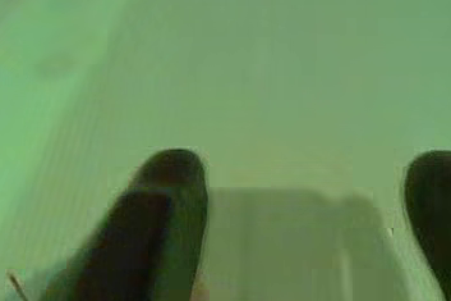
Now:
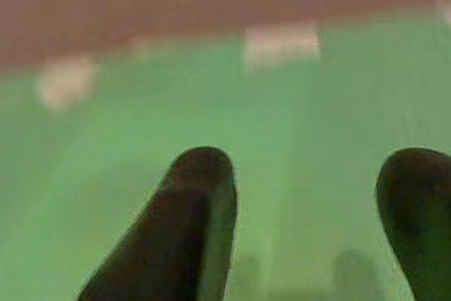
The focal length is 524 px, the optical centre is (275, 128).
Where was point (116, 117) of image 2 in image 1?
out of view
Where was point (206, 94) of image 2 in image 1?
out of view
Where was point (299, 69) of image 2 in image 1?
out of view
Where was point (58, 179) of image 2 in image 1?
out of view
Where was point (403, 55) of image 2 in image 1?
out of view
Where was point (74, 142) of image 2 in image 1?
out of view
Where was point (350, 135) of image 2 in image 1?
out of view
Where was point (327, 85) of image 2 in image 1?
out of view
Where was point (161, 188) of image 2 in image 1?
on the gripper
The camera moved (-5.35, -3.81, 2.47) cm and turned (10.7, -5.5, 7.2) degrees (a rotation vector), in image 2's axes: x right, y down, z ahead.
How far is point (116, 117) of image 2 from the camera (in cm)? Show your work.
In image 1: out of view, so can't triangulate
Depth ≈ 29.7 cm
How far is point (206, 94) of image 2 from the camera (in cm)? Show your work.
In image 1: out of view, so can't triangulate
Depth ≈ 29.8 cm
